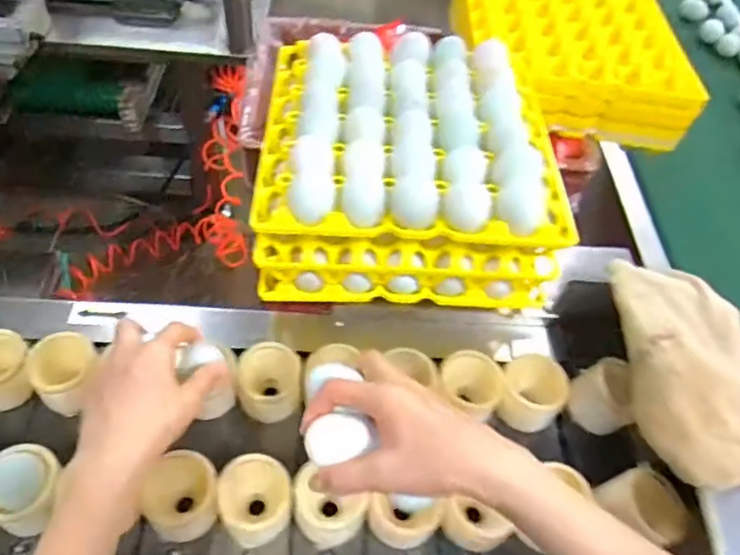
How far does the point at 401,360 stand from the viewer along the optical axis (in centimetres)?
56.2

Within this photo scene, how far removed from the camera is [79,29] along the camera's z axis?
1498 millimetres

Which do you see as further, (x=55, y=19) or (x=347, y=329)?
(x=55, y=19)

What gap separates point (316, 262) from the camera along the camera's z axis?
58.0 centimetres

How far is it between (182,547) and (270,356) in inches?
7.03

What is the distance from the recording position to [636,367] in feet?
1.824

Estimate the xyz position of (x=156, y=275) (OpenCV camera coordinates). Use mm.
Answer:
(-695, -7, 1908)

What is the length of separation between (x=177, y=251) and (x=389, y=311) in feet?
4.690

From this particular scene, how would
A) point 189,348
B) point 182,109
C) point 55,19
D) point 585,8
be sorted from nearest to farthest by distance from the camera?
point 189,348 → point 585,8 → point 55,19 → point 182,109

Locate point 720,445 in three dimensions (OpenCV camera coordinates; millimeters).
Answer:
(285, 137, 496)

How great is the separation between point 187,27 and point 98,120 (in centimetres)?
41.8

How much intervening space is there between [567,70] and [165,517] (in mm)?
711

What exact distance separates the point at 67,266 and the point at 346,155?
1.532m

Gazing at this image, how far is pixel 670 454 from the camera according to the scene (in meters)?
0.506

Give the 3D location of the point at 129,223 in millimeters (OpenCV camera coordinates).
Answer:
(-766, -171, 1864)

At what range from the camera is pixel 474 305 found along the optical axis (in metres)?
0.622

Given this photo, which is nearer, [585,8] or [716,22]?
[585,8]

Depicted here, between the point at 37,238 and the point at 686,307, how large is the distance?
5.787 ft

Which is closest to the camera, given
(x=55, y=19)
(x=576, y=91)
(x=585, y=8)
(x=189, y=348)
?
(x=189, y=348)

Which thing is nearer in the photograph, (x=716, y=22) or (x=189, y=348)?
(x=189, y=348)

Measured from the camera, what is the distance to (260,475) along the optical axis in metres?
0.529

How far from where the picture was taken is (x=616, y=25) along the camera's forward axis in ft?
2.950

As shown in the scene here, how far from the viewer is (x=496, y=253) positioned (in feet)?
1.940
